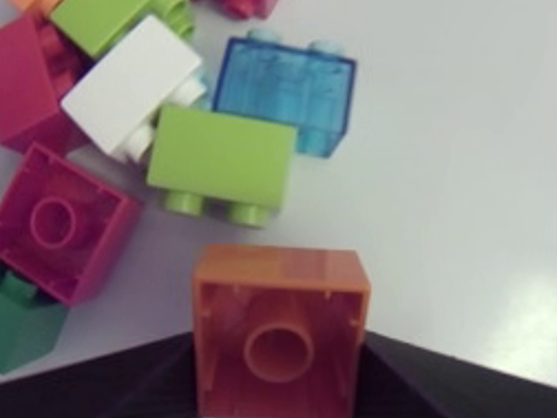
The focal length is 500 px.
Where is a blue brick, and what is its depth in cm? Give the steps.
Pixel: (286, 82)
Opposite edges: (220, 79), (350, 105)
Size in pixels = sqrt((350 - 220)**2 + (105 - 79)**2) = 133 px
Physical size ~ 3.1 cm
Distance = focal length * physical size / size in pixels = 500 * 3.1 / 133 = 11.7 cm
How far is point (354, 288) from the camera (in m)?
0.091
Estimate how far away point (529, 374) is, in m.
0.140
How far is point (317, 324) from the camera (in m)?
0.097
